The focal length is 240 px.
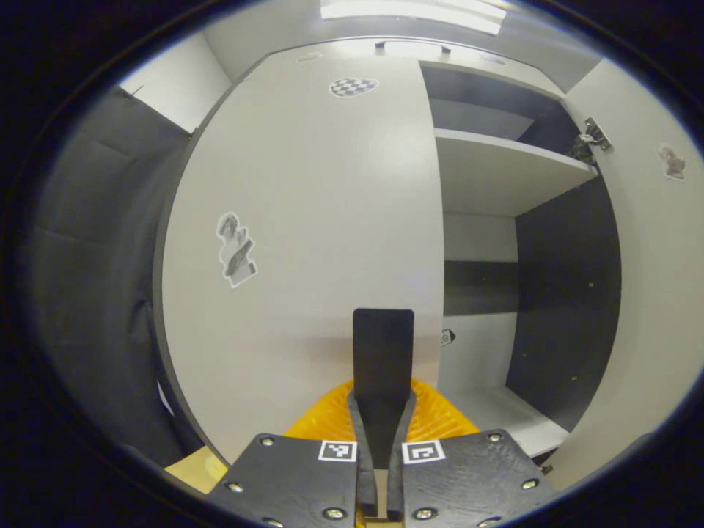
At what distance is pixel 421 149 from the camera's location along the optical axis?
152 mm

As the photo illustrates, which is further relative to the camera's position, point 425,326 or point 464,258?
point 464,258

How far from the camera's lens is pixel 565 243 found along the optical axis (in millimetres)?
251

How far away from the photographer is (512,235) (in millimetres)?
400

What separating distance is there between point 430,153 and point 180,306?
10.14 inches

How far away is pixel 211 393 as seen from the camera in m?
0.16

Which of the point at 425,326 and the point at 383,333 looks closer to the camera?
the point at 383,333

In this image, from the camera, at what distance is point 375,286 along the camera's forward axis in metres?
0.15

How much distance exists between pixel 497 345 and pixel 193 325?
1.731 ft

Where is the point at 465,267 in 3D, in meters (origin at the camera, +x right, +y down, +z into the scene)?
(0.214, 0.007, 0.408)

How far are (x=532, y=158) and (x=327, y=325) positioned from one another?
28.6 cm

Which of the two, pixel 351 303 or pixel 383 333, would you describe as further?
pixel 351 303

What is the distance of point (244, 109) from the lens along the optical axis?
188mm

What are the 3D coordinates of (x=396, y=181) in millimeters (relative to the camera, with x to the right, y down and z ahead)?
(30, -66, 152)

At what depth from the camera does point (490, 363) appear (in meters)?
0.41

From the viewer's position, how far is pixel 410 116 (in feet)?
0.52

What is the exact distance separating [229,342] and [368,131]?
0.22 meters
